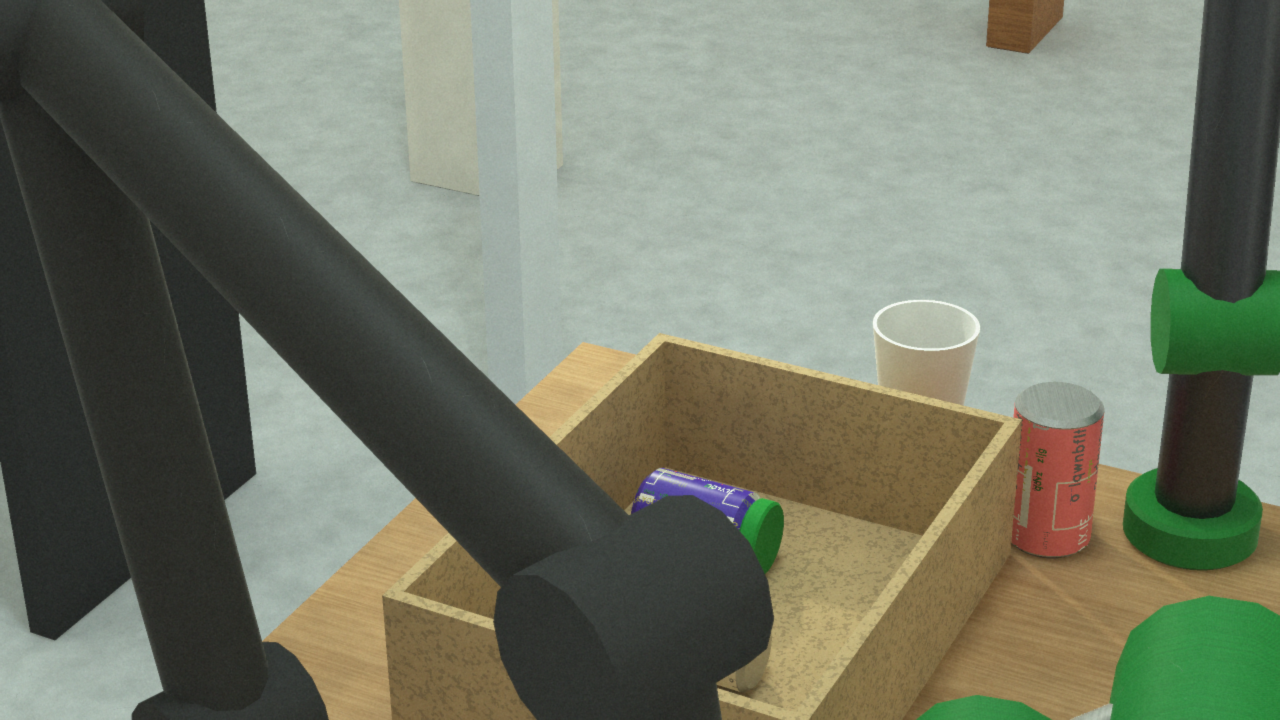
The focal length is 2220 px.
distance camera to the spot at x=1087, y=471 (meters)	1.66
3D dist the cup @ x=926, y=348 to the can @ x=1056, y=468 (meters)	0.22
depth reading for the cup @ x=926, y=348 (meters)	1.84
